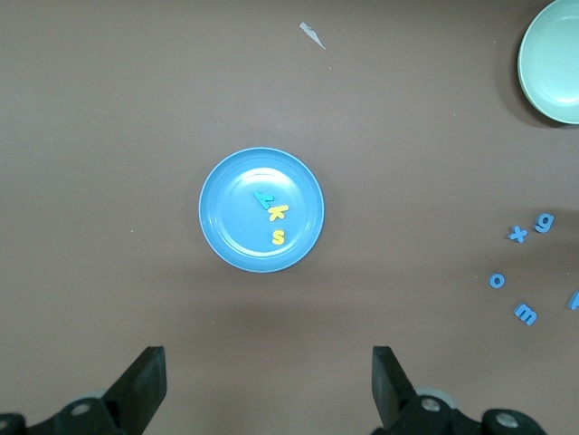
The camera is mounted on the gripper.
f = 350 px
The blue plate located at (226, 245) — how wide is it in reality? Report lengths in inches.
Approximately 7.8 inches.

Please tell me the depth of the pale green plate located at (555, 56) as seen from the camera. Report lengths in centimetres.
It's about 56.3 centimetres away.

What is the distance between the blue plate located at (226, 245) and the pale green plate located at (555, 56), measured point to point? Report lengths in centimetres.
Around 61.2 centimetres.

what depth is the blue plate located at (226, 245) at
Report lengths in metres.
Somewhere near 0.567 metres.

